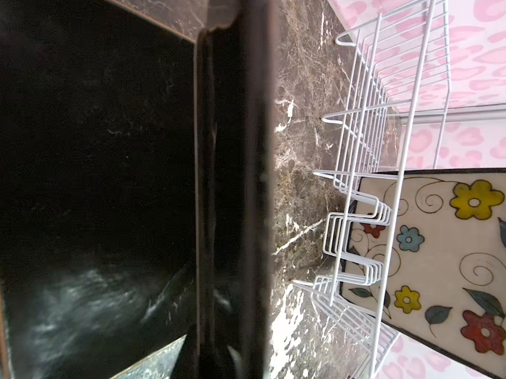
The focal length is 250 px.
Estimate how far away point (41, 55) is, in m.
0.121
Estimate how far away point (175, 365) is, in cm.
7.0
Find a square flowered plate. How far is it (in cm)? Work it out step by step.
Location: (470, 217)
Edge pixels: (448, 356), (479, 169)
Size in the image = √((479 − 448)² + (356 − 169)²) = 190 px
Physical size ≈ 21.4 cm
Distance = focal length × physical size / size in the image = 250 × 21.4 / 190 = 28.2 cm
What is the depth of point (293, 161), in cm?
32.3
